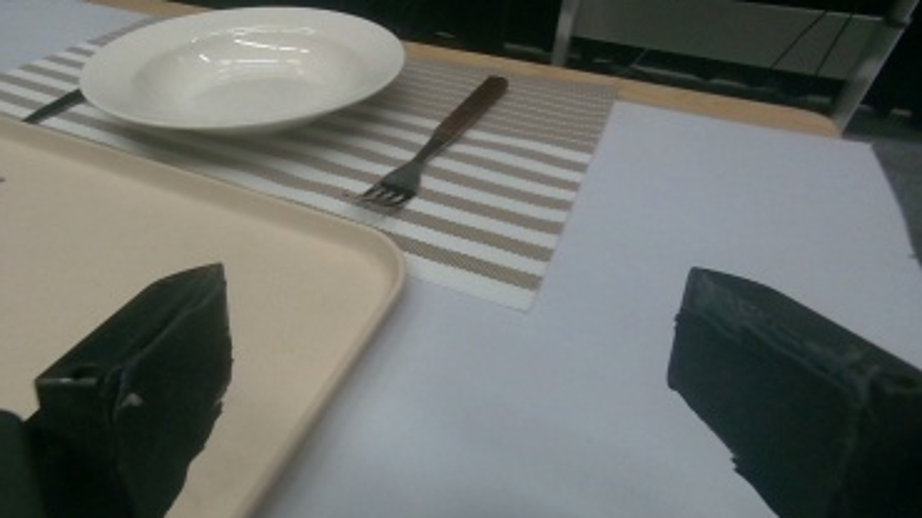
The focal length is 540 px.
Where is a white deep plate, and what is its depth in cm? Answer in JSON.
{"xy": [235, 70], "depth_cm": 41.6}
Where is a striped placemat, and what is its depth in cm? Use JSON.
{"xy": [474, 232], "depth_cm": 27.8}
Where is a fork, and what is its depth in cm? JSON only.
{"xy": [394, 190], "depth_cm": 30.4}
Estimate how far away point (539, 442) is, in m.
0.19
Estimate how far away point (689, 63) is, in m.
1.87
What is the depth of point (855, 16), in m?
1.26
